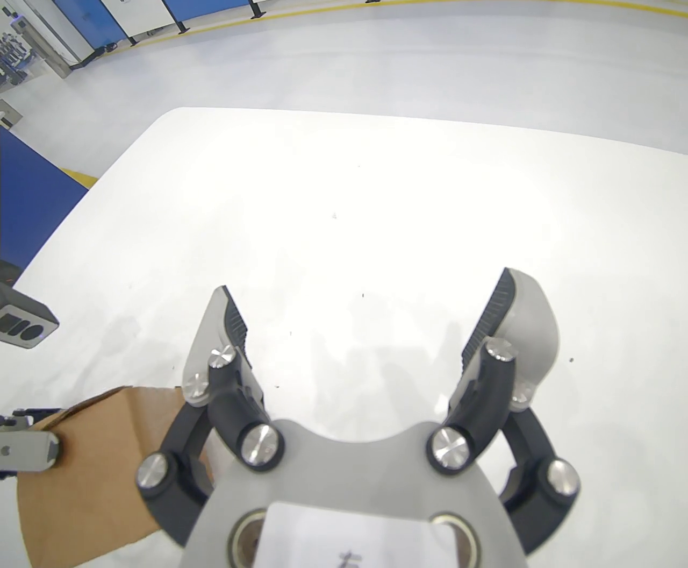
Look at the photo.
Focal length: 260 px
Question: the camera and the spot at (305, 39) less than 310 cm apart?
A: Yes
B: No
Answer: A

Question: camera to the spot at (626, 364) distance pls
A: 10.4 cm
B: 17.8 cm
Answer: B

Question: Farther one, the spot at (613, 114) or the spot at (634, 382)?
A: the spot at (613, 114)
B: the spot at (634, 382)
Answer: A

Question: Farther one, the spot at (461, 338) or the spot at (319, 56)?
A: the spot at (319, 56)
B: the spot at (461, 338)
Answer: A

